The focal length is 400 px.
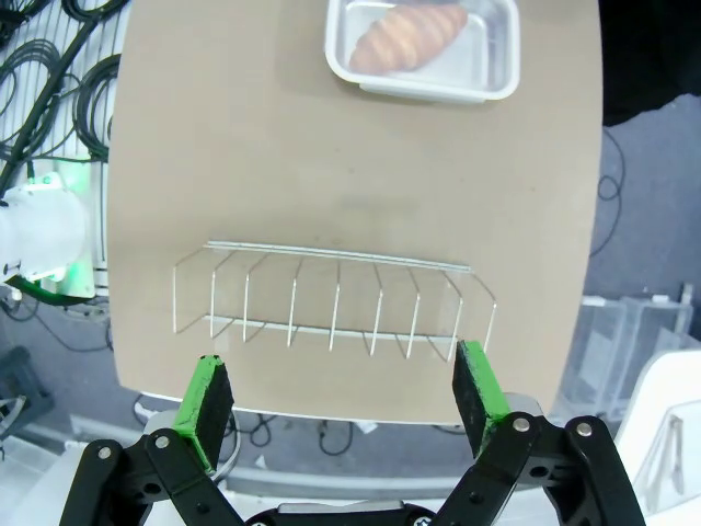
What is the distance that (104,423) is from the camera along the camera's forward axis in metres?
1.488

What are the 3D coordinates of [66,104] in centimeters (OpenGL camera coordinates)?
(-47.6, 27.8, -50.5)

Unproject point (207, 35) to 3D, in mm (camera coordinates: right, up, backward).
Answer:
(-163, 268, -379)

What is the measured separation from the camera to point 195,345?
0.456 m

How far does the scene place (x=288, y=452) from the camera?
1.534 metres

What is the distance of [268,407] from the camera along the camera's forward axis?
1.561 ft

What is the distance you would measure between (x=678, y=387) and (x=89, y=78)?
3.642 ft

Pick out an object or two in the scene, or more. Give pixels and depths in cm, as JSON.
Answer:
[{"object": "rack", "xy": [335, 304], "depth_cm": 44.6}]

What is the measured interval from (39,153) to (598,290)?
5.848ft

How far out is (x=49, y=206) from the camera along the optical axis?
480mm

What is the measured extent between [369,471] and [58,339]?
1475mm

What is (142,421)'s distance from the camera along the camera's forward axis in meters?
1.494

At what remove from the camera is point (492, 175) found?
0.421 meters

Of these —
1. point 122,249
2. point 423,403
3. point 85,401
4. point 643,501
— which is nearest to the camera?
point 122,249

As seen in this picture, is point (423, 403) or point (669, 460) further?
point (669, 460)

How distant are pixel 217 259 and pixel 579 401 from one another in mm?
1663

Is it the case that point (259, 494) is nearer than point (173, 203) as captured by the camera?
No

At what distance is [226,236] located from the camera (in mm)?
430
